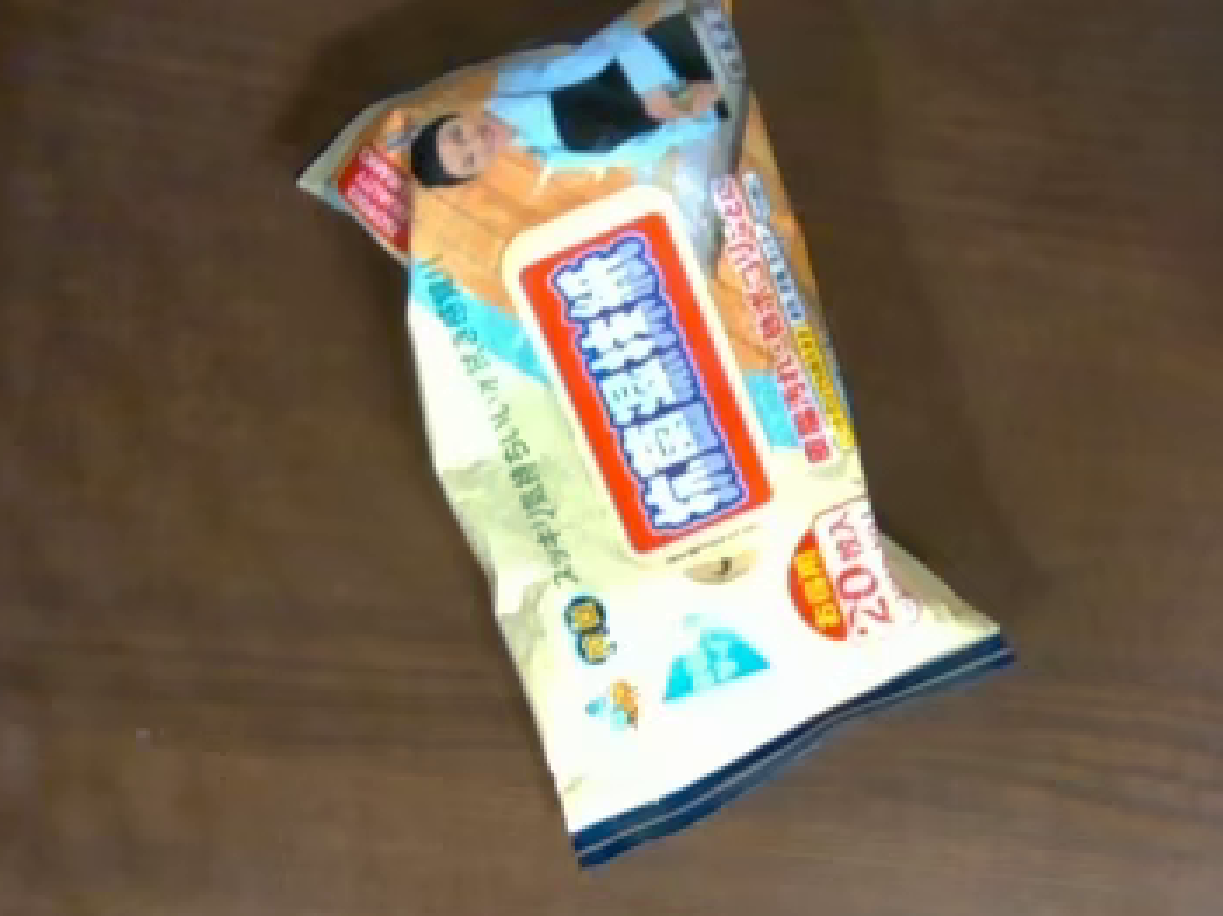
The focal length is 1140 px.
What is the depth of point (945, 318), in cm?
35.4
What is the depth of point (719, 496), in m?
0.317
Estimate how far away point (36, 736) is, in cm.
32.9
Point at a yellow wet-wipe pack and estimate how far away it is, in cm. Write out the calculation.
Pixel: (716, 614)
Edges: (491, 63), (794, 755)
Span in the image = √((794 − 491)² + (755 − 63)²) = 755 px
Actual span ≈ 20.4 cm
Depth = focal length × actual span ÷ span in the image = 1140 × 20.4 ÷ 755 = 30.8 cm
